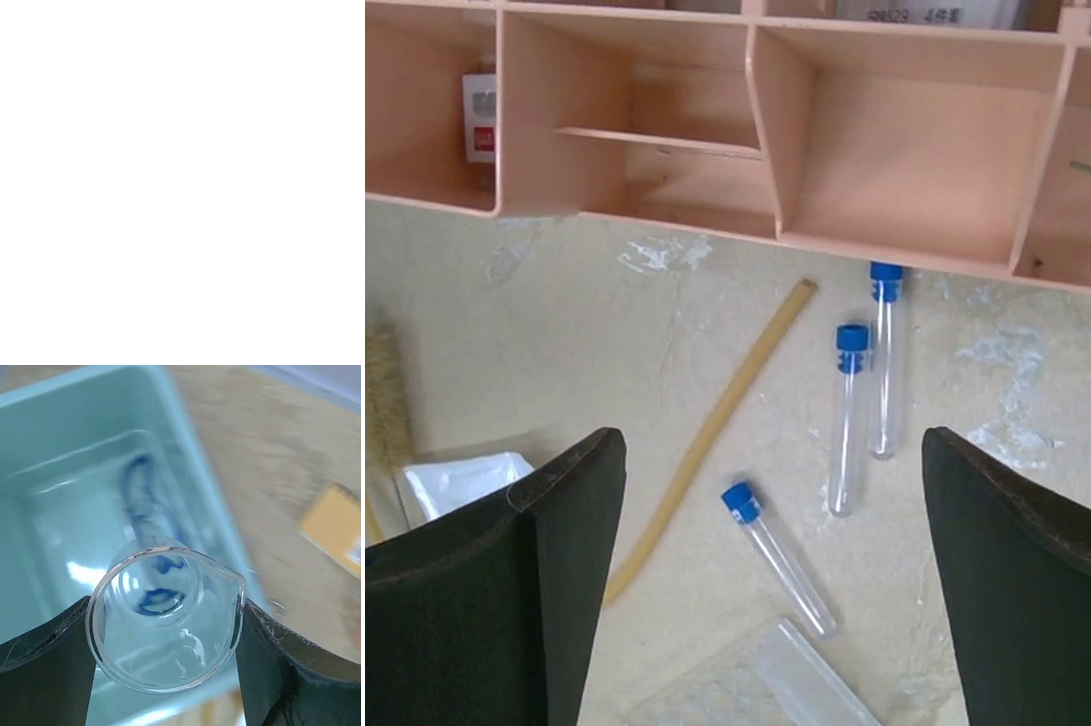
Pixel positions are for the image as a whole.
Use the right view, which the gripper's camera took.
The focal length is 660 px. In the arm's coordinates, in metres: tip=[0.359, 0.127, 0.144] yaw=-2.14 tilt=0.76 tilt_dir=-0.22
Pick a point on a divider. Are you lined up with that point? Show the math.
Divider: pixel (883, 137)
Spot straight below the gripper: (873, 352)
Offset right in the picture ≈ 0.006 m
Offset up in the picture ≈ 0.081 m
Picture right, in the arm's axes = (cos(yaw), sin(yaw)) = (cos(-2.14), sin(-2.14)) = (-0.539, -0.842)
Picture up, in the arm's axes = (-sin(yaw), cos(yaw)) = (0.842, -0.539)
Move = offset right × picture right + offset up × picture up = 0.006 × (-0.539, -0.842) + 0.081 × (0.842, -0.539) = (0.065, -0.049) m
Target = tip + move = (0.359, 0.127) + (0.065, -0.049) = (0.424, 0.078) m
Distance to move = √(0.065² + (-0.049)²) = 0.081 m
Lined up (within 0.02 m)? 0.081 ≥ 0.02, so no
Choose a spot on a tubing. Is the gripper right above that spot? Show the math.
Tubing: pixel (710, 438)
Spot straight below the gripper: (873, 352)
Offset right in the picture ≈ -0.075 m
Offset up in the picture ≈ -0.044 m
Picture right, in the arm's axes = (cos(yaw), sin(yaw)) = (cos(-2.14), sin(-2.14)) = (-0.539, -0.842)
Picture up, in the arm's axes = (-sin(yaw), cos(yaw)) = (0.842, -0.539)
Move = offset right × picture right + offset up × picture up = -0.075 × (-0.539, -0.842) + (-0.044) × (0.842, -0.539) = (0.003, 0.087) m
Target = tip + move = (0.359, 0.127) + (0.003, 0.087) = (0.362, 0.214) m
Distance to move = √(0.003² + 0.087²) = 0.087 m
Lined up (within 0.02 m)? 0.087 ≥ 0.02, so no
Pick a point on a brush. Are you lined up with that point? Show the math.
Brush: pixel (381, 401)
Spot straight below the gripper: (873, 352)
Offset right in the picture ≈ -0.257 m
Offset up in the picture ≈ -0.036 m
Picture right, in the arm's axes = (cos(yaw), sin(yaw)) = (cos(-2.14), sin(-2.14)) = (-0.539, -0.842)
Picture up, in the arm's axes = (-sin(yaw), cos(yaw)) = (0.842, -0.539)
Move = offset right × picture right + offset up × picture up = -0.257 × (-0.539, -0.842) + (-0.036) × (0.842, -0.539) = (0.108, 0.236) m
Target = tip + move = (0.359, 0.127) + (0.108, 0.236) = (0.467, 0.363) m
Distance to move = √(0.108² + 0.236²) = 0.260 m
Lined up (within 0.02 m)? 0.260 ≥ 0.02, so no
